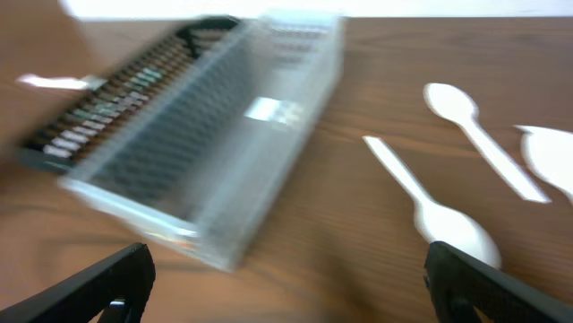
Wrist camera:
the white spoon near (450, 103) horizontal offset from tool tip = right by 19.6cm
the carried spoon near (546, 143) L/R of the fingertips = right
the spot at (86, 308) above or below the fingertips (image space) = below
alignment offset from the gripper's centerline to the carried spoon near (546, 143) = right by 25.7cm; down by 3.1cm
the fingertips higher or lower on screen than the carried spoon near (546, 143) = lower
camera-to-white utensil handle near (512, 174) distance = 26.6cm
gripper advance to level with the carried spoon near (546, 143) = 19.5cm
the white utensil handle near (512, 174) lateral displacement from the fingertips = right by 21.0cm
